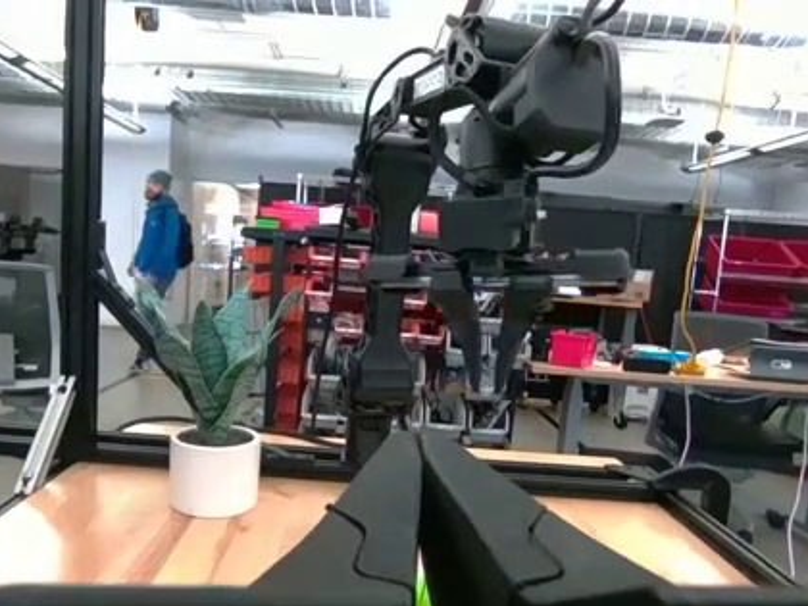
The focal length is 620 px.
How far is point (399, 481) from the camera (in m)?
0.082
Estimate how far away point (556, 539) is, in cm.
6.6
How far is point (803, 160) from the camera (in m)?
4.618
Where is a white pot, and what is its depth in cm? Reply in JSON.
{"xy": [216, 472], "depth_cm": 63.7}
